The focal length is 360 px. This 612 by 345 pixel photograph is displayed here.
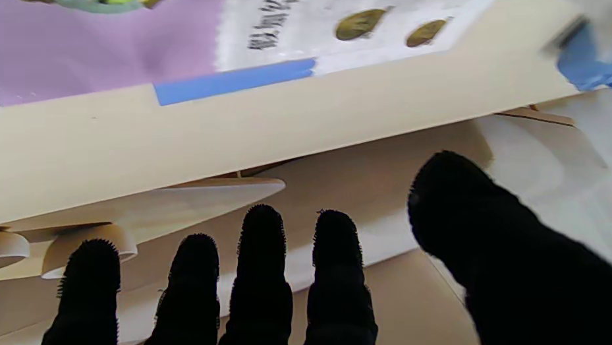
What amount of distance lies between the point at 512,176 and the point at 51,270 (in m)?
0.721

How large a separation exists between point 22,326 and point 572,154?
3.031 ft

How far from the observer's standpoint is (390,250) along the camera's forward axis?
1.873ft

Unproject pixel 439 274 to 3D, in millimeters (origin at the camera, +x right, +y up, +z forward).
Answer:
(195, -151, 572)

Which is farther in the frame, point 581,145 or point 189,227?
point 581,145

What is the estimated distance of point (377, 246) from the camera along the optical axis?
22.08 inches

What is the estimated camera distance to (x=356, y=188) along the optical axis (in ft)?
1.899

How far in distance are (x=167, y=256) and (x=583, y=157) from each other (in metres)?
0.751

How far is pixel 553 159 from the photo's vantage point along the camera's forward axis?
69.5cm

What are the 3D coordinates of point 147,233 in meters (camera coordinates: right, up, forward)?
(-0.227, -0.088, 0.498)

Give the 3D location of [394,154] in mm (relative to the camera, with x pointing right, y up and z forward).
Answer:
(143, 31, 611)

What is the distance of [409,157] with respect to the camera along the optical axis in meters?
0.614

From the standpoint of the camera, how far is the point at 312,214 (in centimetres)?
55.2

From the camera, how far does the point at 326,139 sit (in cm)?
45.5

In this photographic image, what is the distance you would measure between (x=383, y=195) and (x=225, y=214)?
0.808ft

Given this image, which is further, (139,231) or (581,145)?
(581,145)

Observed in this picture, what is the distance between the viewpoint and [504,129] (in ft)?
2.253

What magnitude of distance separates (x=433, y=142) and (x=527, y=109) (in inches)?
9.26

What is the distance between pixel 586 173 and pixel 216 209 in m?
0.662

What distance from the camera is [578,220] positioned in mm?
664
